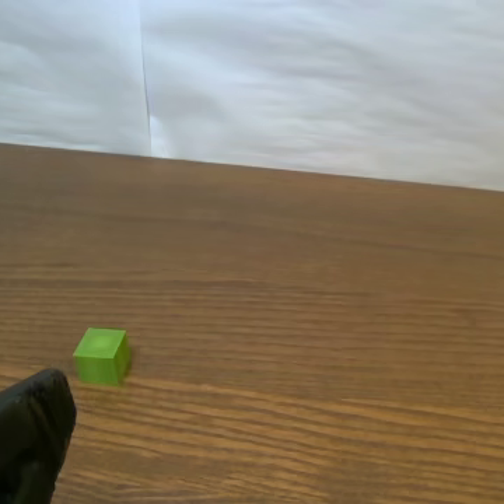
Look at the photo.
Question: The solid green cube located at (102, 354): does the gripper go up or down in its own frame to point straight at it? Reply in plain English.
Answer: In the gripper's own frame, the vertical direction toward the solid green cube located at (102, 354) is down.

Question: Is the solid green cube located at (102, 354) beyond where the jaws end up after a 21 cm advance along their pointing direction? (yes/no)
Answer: no

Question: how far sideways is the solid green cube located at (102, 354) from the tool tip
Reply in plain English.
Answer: To be in line with the solid green cube located at (102, 354), the fingertips should slide 13 cm left.

